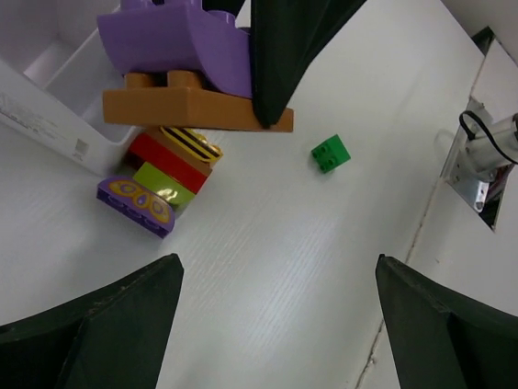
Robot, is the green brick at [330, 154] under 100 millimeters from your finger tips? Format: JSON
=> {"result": false}
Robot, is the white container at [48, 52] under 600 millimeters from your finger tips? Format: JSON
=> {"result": true}
